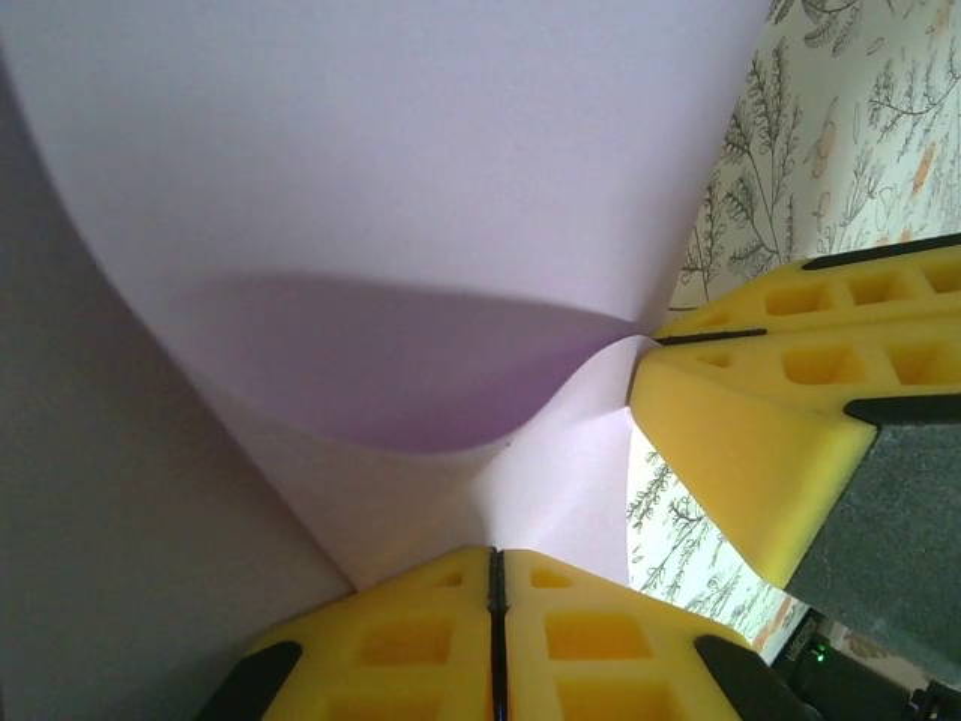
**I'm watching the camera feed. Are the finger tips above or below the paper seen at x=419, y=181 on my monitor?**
Below

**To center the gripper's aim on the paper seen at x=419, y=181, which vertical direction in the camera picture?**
Up

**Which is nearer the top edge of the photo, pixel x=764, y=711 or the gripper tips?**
The gripper tips

